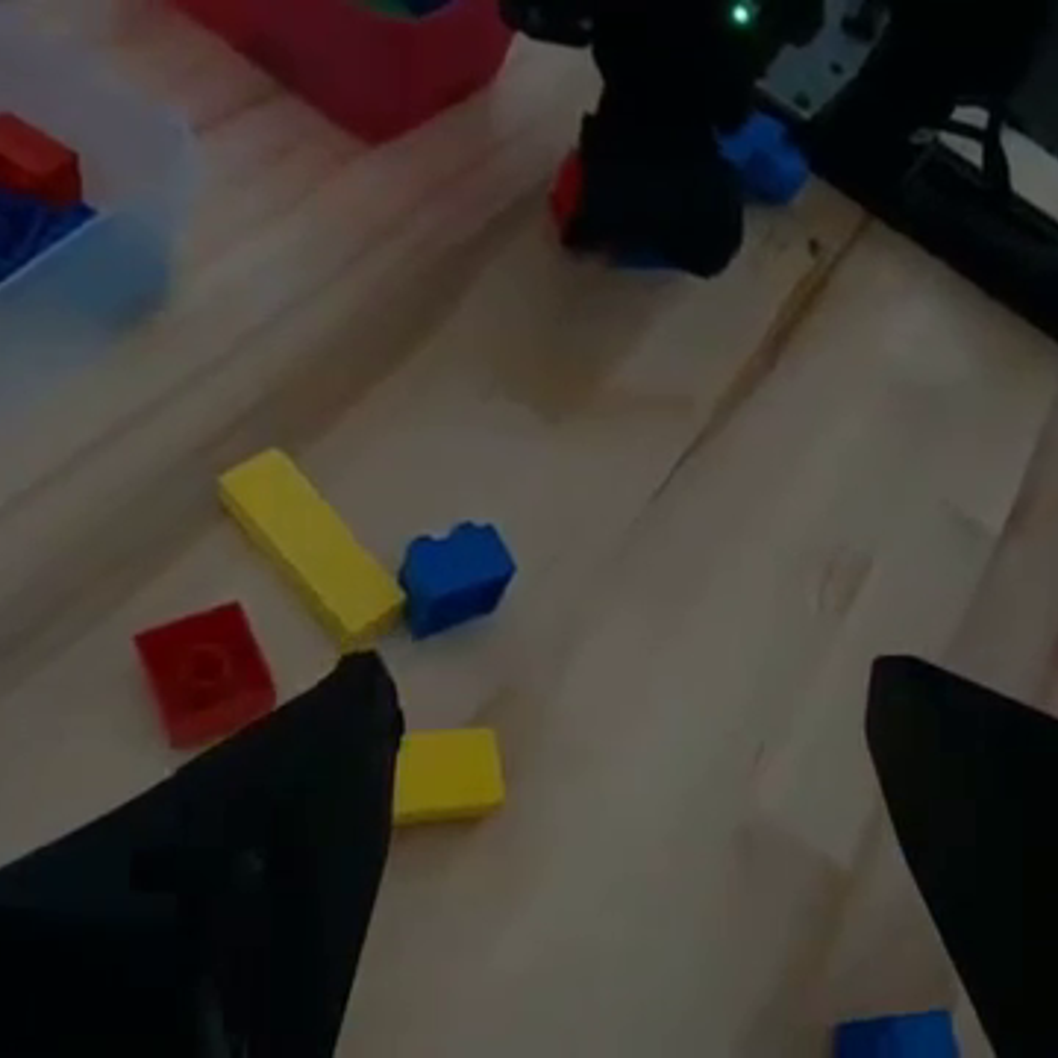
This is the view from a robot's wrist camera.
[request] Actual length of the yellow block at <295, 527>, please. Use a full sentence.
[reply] The span of the yellow block at <295, 527> along its longest direction is 3.0 inches.
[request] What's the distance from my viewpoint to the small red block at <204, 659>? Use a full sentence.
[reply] The small red block at <204, 659> sits 10.9 inches from the camera.
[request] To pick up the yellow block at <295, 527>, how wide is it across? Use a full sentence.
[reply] The breadth of the yellow block at <295, 527> is about 1.0 inches.
